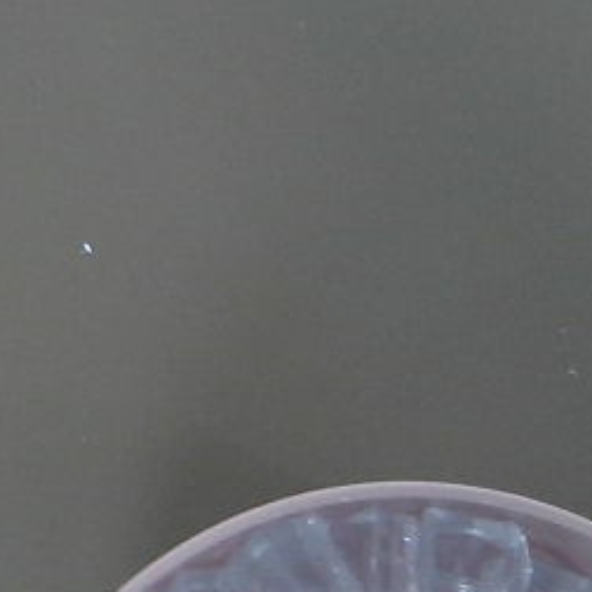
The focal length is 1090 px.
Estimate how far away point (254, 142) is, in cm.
35.7
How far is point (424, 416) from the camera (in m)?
0.342
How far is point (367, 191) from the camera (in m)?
0.355
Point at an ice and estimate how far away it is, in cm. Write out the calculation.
Position in the image: (475, 557)
Endpoints: (418, 560), (526, 581)
Span in the image = √((526 - 418)² + (581 - 560)²) = 110 px
Physical span ≈ 2.8 cm
Distance = focal length × physical span / span in the image = 1090 × 2.8 / 110 = 27.7 cm
